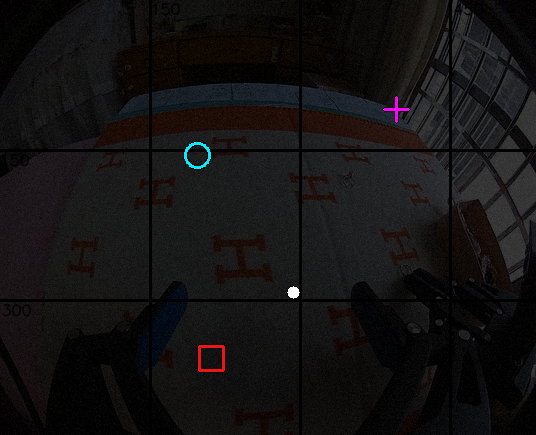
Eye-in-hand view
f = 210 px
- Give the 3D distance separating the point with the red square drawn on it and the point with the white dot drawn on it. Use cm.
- Roughly 8.6 cm.
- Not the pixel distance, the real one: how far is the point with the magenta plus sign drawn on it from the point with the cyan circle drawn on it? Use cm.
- Roughly 74.5 cm.
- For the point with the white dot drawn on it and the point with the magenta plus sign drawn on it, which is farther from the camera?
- The point with the magenta plus sign drawn on it.
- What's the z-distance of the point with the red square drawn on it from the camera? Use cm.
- Roughly 12.9 cm.
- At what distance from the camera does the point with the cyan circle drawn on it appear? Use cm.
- Roughly 23.2 cm.
